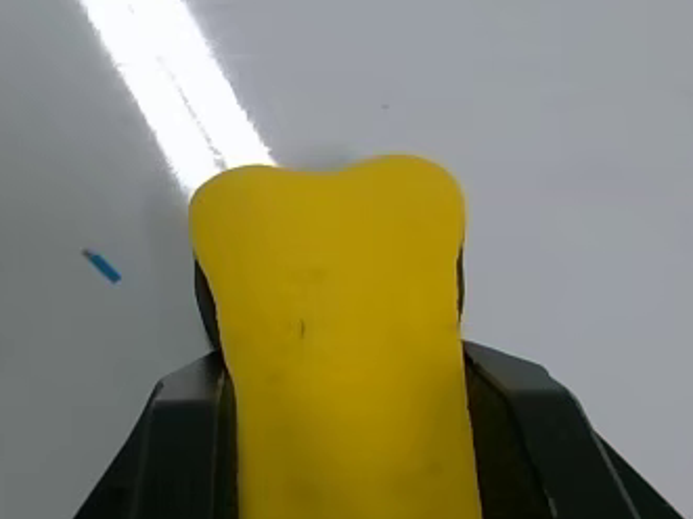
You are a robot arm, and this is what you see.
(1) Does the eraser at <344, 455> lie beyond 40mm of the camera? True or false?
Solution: True
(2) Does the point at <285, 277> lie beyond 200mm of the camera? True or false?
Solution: False
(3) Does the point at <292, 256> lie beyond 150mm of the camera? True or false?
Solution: False
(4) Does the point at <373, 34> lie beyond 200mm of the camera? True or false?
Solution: False
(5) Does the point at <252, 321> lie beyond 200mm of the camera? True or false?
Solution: False
